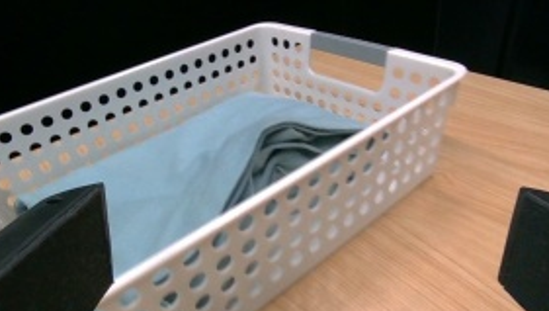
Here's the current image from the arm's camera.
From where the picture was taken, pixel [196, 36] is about 45.9 inches away.
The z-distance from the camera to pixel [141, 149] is 13.1 inches.
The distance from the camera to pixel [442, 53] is 57.3 inches.
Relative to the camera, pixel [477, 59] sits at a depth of 56.9 inches.
